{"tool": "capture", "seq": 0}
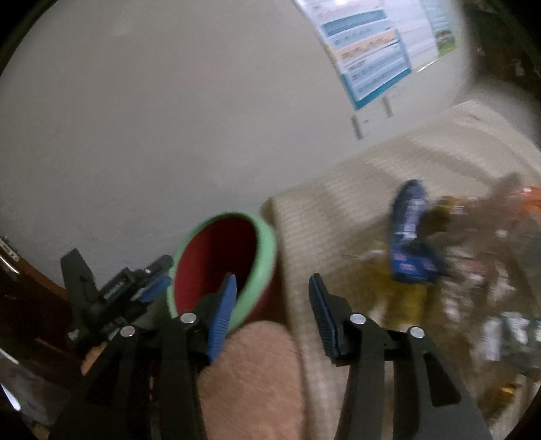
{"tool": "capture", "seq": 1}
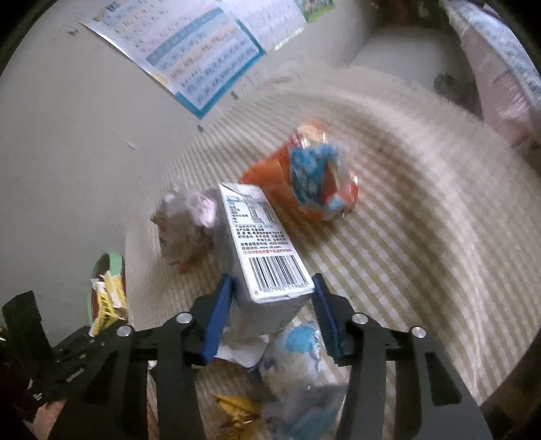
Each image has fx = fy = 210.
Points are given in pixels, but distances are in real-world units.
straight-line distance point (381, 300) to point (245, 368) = 12.7 cm.
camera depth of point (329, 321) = 8.0 cm.
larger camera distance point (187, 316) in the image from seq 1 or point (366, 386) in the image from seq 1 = Point (187, 316) in the image from seq 1.
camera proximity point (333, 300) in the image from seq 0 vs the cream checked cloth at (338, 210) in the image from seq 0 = Point (333, 300) in the image from seq 0.
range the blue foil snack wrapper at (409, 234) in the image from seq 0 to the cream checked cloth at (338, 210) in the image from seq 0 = 13.4 cm.
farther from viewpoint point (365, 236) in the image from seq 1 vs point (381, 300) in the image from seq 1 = Point (365, 236) in the image from seq 1.
